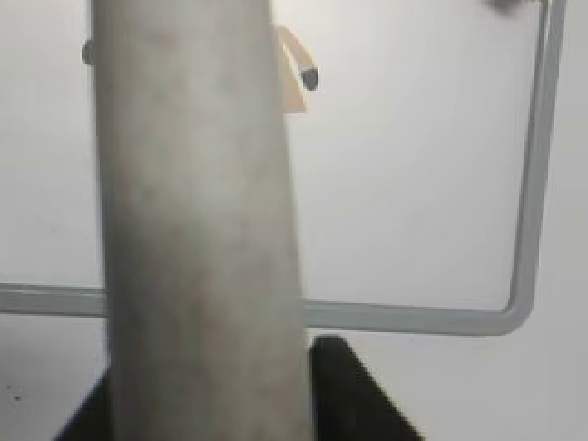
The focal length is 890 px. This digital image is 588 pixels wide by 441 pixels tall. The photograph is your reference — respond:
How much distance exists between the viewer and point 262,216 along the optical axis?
8.8 centimetres

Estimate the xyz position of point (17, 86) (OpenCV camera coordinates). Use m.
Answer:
(-0.074, -0.036, 0.234)

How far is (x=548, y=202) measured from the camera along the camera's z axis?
0.917 feet

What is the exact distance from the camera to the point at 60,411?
250 mm

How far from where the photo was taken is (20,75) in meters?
0.234

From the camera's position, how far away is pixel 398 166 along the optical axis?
0.262 metres

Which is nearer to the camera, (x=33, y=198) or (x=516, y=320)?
(x=33, y=198)

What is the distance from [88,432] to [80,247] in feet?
0.498

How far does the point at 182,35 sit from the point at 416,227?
0.186 m

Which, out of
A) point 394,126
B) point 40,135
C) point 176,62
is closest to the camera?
point 176,62

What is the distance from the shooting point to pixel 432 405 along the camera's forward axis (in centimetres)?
27.8

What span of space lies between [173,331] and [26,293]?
167 mm

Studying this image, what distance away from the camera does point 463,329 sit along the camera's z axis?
0.273m

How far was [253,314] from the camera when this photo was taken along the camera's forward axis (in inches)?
3.40

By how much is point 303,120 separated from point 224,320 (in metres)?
0.173

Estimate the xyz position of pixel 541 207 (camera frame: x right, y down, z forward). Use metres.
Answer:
(0.074, -0.004, 0.273)

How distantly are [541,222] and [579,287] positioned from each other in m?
0.028

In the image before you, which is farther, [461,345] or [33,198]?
[461,345]

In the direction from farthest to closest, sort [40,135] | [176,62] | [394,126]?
1. [394,126]
2. [40,135]
3. [176,62]

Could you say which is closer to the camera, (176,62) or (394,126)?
(176,62)

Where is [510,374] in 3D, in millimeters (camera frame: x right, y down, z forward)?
(68, 48, 283)

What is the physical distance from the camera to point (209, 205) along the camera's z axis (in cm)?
8.5

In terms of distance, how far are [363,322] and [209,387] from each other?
183 millimetres
